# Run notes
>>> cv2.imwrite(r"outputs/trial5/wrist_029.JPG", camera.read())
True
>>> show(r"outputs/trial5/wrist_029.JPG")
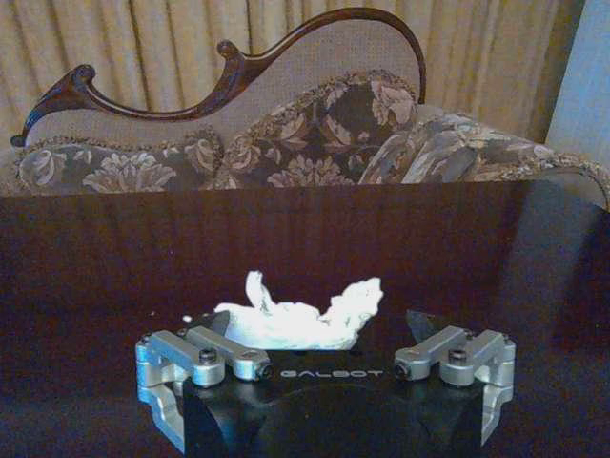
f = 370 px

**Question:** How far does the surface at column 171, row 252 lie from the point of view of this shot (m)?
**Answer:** 0.32

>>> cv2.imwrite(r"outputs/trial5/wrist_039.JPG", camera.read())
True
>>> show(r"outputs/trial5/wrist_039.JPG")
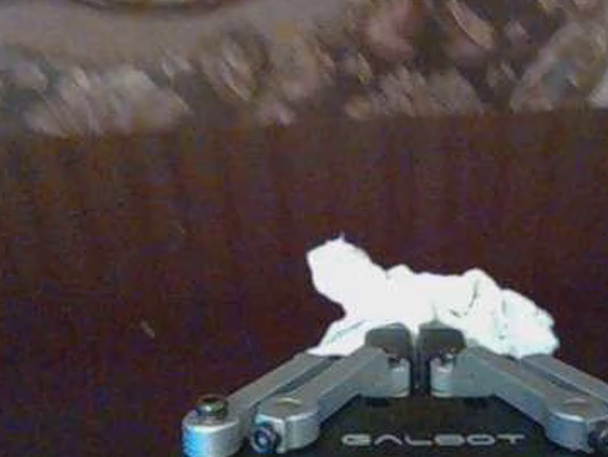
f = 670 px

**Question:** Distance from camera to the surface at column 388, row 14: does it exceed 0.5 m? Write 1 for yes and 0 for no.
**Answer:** 1

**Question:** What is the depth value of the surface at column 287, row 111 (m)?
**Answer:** 1.35

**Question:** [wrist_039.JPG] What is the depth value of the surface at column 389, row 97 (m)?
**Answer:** 1.31

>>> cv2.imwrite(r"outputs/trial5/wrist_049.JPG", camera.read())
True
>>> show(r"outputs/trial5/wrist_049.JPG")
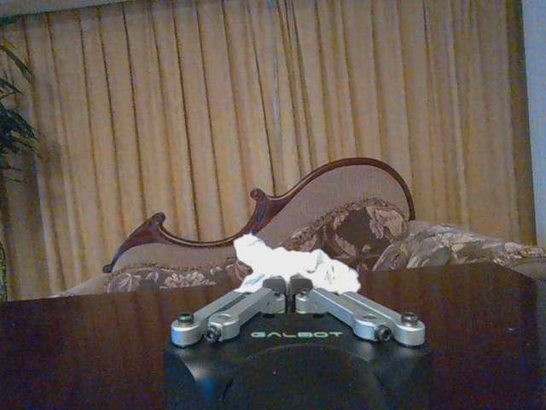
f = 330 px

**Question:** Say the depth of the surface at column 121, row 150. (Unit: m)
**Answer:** 2.34

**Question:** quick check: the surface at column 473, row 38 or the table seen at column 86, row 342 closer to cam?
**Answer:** table seen at column 86, row 342

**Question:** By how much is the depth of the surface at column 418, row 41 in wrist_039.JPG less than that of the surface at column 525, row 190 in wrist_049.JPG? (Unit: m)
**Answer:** 0.90

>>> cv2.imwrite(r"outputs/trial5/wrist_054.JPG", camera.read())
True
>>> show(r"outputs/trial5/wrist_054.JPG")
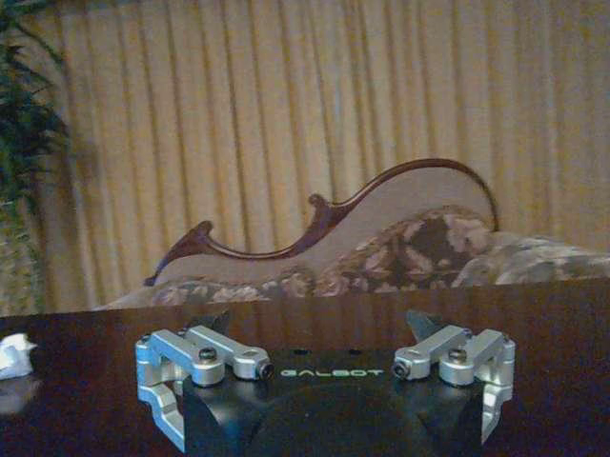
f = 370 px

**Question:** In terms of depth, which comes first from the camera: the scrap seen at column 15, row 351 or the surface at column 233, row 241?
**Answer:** scrap seen at column 15, row 351

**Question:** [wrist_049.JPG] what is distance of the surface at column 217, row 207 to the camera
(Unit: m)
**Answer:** 2.33

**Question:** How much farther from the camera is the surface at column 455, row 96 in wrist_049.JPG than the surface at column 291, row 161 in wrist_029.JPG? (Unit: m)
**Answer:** 0.88

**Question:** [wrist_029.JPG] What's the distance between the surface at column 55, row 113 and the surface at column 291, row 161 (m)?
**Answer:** 0.98

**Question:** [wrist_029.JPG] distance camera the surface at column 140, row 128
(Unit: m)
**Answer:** 1.49

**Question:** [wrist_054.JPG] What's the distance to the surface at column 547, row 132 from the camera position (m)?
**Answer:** 2.10

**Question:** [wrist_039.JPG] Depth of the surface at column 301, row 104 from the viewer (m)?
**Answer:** 1.35

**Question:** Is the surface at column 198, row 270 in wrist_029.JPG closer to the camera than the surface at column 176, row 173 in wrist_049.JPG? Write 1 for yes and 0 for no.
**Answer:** 1

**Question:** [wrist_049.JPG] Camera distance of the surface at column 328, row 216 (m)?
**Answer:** 1.52

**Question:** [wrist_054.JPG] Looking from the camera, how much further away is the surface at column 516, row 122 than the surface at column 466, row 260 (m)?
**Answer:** 0.73

